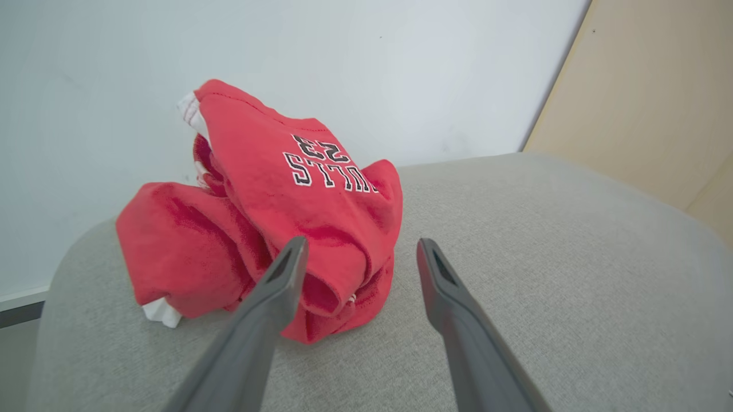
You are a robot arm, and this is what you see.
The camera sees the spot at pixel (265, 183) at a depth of 13.6 centimetres.
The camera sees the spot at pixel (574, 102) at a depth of 88.8 centimetres.
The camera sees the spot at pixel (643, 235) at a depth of 37.1 centimetres.
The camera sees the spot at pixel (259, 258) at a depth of 14.5 centimetres.
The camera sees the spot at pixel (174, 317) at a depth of 18.7 centimetres.
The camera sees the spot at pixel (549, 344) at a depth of 20.8 centimetres.
